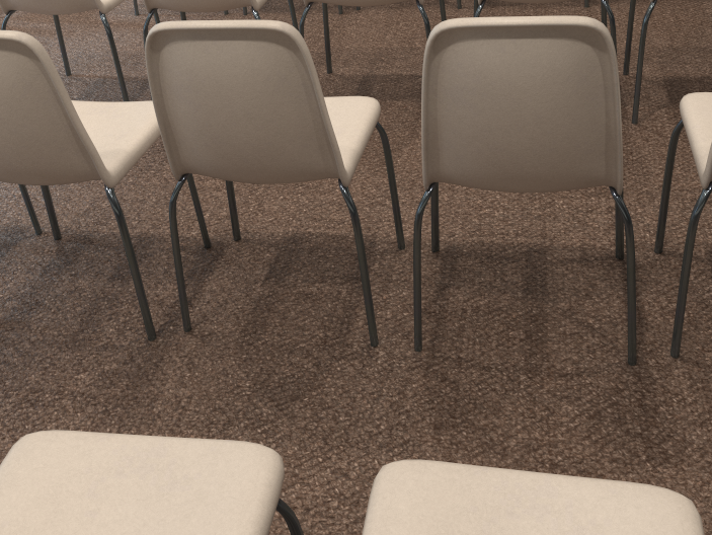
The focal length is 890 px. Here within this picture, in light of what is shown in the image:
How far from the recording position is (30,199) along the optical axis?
10.0 feet

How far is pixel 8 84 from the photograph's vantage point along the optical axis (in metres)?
1.94

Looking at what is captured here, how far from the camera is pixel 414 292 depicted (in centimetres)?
218

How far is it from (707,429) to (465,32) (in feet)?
3.28

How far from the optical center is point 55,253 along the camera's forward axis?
2.77 metres

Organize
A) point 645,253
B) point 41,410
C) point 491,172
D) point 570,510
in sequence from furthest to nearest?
point 645,253 > point 41,410 > point 491,172 > point 570,510

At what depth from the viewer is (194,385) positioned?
7.39 ft

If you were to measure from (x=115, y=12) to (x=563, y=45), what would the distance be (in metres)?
3.50

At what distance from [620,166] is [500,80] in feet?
1.14

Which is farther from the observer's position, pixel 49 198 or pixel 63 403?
pixel 49 198

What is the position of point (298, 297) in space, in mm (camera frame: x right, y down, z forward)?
(-158, 78, 2490)

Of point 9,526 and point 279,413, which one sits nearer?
point 9,526

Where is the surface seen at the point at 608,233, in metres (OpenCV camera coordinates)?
(0.73, -0.10, 2.60)

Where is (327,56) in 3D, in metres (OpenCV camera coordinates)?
(-0.12, -0.88, 3.63)

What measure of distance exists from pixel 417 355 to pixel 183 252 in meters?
0.84

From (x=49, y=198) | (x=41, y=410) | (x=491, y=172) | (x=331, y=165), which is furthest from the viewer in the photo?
(x=49, y=198)

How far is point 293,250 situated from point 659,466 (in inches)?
46.3

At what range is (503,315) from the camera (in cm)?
236

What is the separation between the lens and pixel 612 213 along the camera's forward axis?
8.78 feet

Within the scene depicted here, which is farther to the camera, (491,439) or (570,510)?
(491,439)

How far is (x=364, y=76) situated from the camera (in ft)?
11.9

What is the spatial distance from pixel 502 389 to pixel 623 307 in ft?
1.41

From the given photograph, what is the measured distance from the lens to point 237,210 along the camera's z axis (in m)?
2.88
